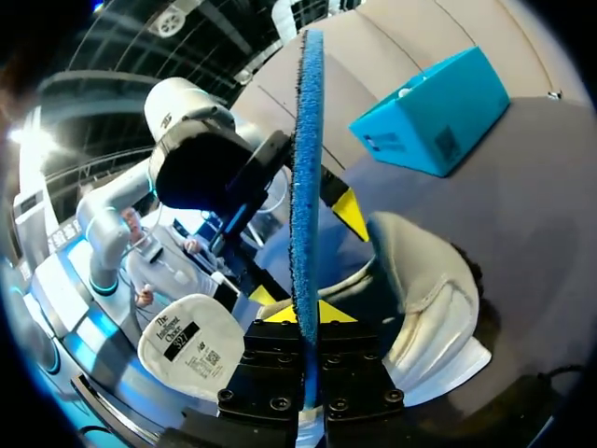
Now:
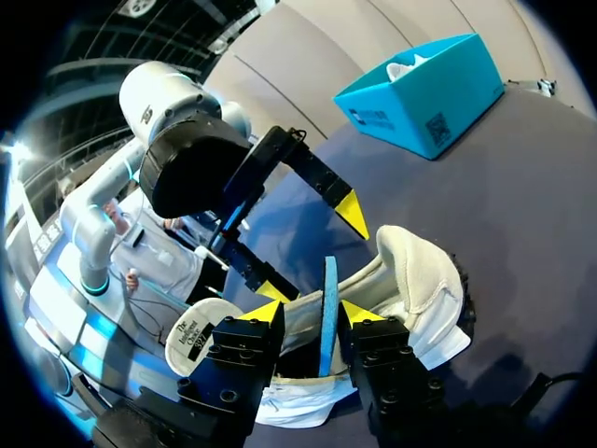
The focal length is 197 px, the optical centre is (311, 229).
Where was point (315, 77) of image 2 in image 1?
[335, 108]
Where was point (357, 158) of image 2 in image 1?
[372, 184]
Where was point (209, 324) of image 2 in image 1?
[192, 323]
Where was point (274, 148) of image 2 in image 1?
[275, 150]
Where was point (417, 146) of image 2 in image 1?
[428, 164]
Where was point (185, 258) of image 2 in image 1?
[200, 280]
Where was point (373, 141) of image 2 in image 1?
[388, 167]
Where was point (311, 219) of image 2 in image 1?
[323, 244]
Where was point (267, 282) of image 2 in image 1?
[261, 287]
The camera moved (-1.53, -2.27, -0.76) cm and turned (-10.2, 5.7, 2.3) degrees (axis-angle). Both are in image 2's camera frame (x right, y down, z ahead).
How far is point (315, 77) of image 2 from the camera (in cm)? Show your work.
In image 1: (335, 108)
Lens distortion: too large to triangulate
Estimated depth ≈ 127.9 cm
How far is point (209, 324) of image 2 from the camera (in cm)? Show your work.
In image 1: (192, 323)
Lens distortion: too large to triangulate
Estimated depth ≈ 12.0 cm
